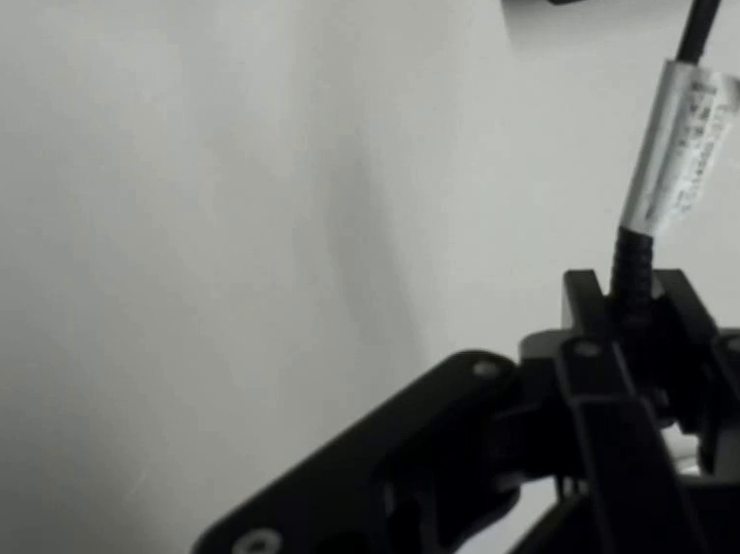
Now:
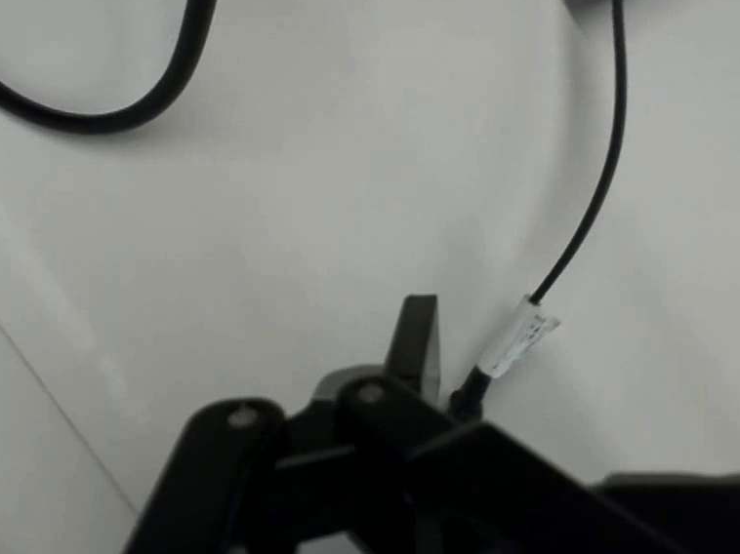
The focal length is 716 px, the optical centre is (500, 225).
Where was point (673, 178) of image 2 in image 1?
[540, 199]
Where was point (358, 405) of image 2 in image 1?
on the gripper
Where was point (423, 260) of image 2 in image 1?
[261, 204]
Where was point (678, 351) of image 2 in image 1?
hidden
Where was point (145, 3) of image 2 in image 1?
out of view
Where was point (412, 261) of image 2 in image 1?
[248, 201]
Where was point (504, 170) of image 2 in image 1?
[377, 137]
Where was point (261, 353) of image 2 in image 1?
[37, 250]
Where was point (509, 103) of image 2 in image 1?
[403, 72]
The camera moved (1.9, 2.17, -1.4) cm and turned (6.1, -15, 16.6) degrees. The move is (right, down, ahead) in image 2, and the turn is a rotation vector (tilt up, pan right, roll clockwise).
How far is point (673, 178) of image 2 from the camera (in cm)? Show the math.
Same point in image 1: (540, 199)
Lens distortion: small
With the camera's turn undone = (540, 199) rotated by (-6.1, 15, -16.6) degrees = (734, 236)
Disparity in x = 734 - 673 = 61 px
Pixels from centre = 734 - 500 = 234 px
Depth = (focal length * move right - pixels from centre * move ahead) / disparity = (716 * 1.9 - 234 * (-1.4)) / 61 = (1360.4 - (-327.6)) / 61 = 1688 / 61 = 27.7 cm
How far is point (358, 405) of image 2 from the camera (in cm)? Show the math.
Same point in image 1: it moves with the camera, so can't triangulate
Estimated depth ≈ 10.9 cm
